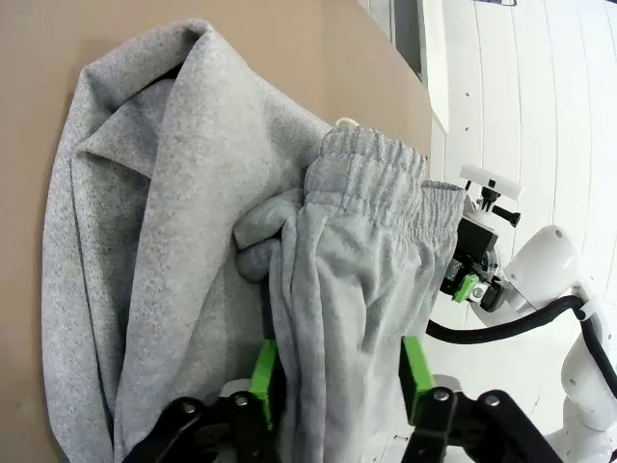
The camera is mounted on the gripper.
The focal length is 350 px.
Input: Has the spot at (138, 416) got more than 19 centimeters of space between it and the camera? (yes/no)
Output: No.
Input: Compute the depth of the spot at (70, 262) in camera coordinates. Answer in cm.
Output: Approx. 8.3 centimeters.
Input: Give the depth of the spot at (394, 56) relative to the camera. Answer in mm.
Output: Approx. 390 millimeters.
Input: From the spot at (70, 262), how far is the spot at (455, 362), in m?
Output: Approx. 1.931 meters.
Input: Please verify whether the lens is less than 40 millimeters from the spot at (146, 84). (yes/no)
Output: No.
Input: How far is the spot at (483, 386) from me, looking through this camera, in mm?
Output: Approx. 1631 millimeters.
